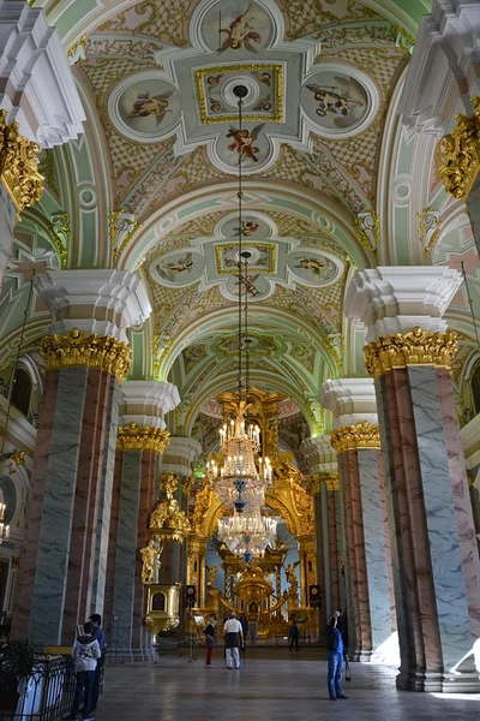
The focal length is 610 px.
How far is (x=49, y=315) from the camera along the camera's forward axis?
587 inches

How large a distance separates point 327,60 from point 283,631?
22.6m

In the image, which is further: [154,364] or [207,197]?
[154,364]

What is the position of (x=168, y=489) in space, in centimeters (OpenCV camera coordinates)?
(-178, 321, 1523)

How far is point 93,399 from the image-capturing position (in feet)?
30.4

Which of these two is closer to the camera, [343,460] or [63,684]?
[63,684]

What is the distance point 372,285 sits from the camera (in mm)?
9742

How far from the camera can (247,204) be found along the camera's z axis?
1201 centimetres

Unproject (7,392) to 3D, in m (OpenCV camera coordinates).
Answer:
(-6.05, 0.83, 15.95)

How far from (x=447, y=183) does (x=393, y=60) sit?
4.04 m

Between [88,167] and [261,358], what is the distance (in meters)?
11.6

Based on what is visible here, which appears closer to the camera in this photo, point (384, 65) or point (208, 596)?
point (384, 65)

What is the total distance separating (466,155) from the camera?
5.42m

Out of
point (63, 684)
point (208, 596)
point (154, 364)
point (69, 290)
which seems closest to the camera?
point (63, 684)

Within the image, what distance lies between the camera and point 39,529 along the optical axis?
8.34 metres

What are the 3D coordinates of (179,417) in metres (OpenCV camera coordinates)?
(-2.00, 1.88, 20.19)

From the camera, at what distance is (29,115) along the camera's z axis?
5781mm

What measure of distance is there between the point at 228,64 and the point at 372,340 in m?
4.75

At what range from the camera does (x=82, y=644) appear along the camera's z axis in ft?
18.3

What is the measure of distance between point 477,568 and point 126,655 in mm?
7322

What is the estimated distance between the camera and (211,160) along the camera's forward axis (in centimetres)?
1089

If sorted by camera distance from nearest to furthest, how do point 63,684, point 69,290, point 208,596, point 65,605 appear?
point 63,684
point 65,605
point 69,290
point 208,596

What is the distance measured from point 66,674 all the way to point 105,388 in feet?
14.1
